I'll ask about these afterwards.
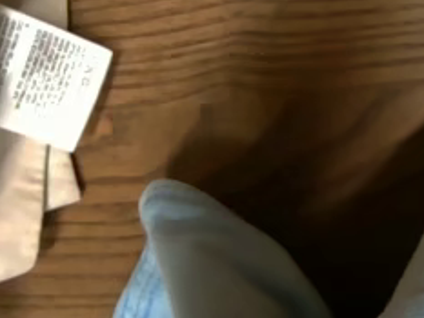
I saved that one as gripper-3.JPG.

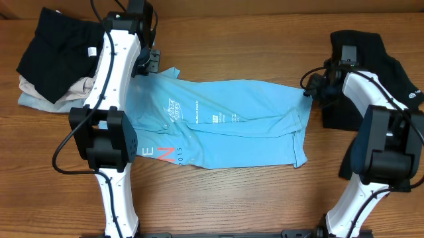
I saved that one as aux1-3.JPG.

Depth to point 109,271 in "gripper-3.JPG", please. Around 0.241 m
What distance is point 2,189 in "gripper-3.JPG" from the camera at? Around 0.218 m
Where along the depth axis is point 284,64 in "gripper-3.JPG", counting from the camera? Around 0.196 m
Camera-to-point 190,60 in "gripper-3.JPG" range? Around 0.208 m
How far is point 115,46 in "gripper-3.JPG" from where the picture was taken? Around 0.217 m
